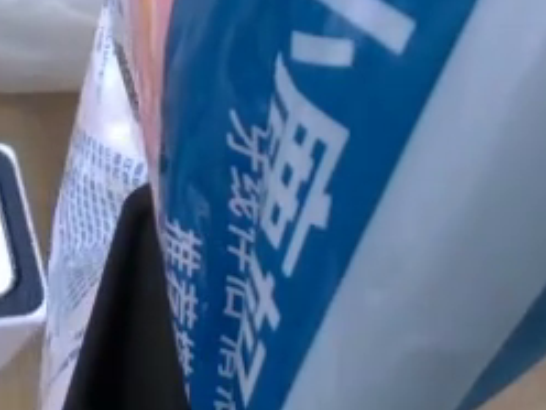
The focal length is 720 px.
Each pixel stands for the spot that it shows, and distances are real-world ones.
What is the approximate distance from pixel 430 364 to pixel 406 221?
0.01 metres

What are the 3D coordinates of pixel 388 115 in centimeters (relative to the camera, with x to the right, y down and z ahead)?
(0.7, -0.6, 5.0)

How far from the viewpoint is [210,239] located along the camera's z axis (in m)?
0.07

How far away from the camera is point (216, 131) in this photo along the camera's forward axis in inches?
2.65

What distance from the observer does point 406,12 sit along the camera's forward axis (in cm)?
4.8

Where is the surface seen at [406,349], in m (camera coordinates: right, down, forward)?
(0.010, 0.011, 0.056)

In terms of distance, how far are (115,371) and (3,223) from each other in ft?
0.79

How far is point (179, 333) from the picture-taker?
0.08 m

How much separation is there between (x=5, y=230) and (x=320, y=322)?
0.880 ft

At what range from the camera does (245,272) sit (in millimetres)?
65

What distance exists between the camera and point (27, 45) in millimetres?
373

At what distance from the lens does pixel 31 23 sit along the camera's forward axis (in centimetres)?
36.3

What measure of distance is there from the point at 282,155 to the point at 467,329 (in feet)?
0.06

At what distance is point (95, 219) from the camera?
121 millimetres

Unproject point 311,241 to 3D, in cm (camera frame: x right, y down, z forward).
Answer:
(0.3, 0.3, 5.6)

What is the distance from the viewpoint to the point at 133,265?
9.1 centimetres
